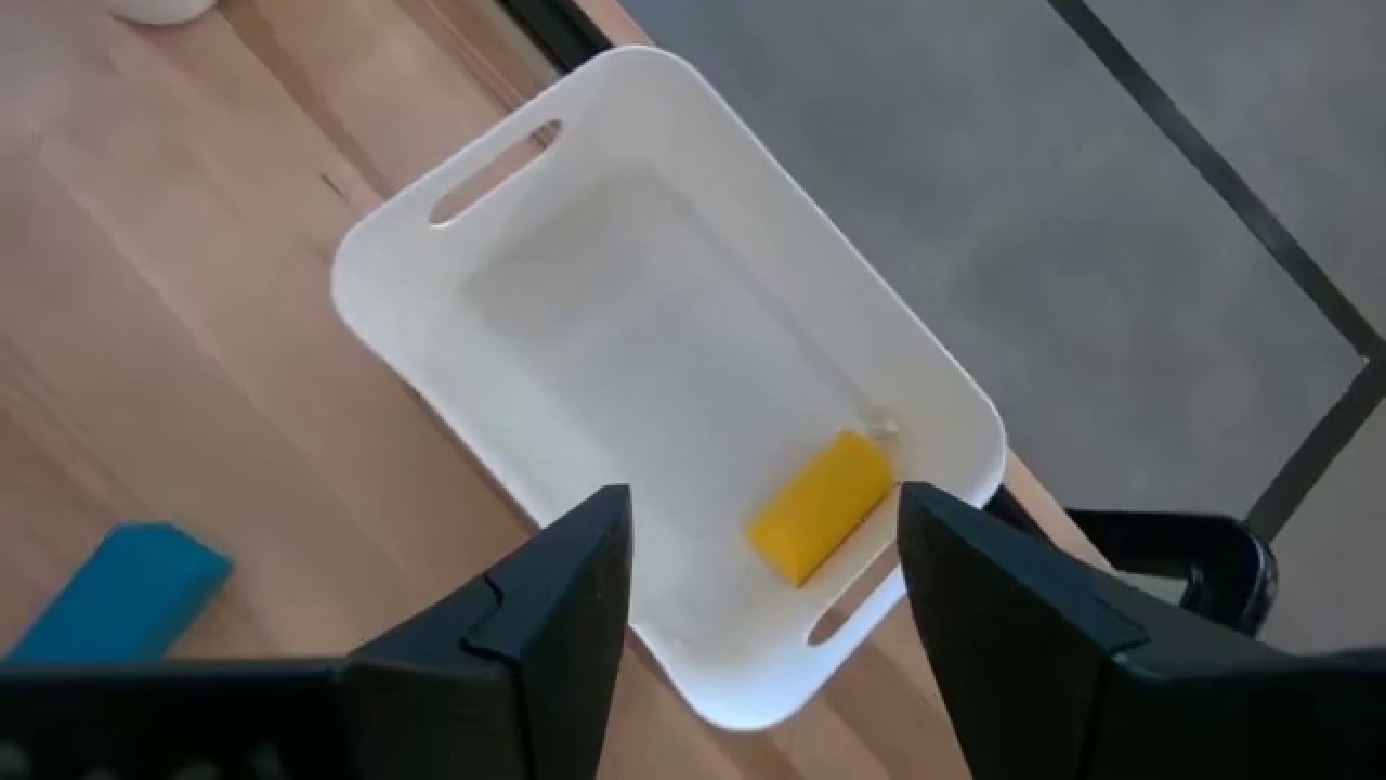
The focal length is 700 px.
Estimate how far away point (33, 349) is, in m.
0.254
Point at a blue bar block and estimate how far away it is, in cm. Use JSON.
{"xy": [133, 599], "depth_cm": 22.3}
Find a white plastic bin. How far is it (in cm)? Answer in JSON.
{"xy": [642, 326], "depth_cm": 30.0}
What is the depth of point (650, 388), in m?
0.297
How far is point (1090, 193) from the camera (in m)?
1.383
